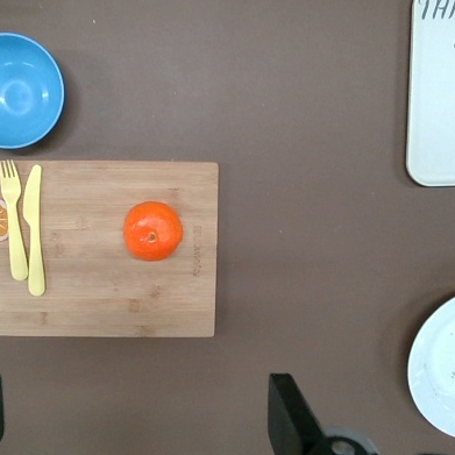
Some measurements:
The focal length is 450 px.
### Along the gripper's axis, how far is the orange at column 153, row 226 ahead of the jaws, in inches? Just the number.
14.9

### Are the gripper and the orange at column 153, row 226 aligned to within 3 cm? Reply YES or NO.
YES

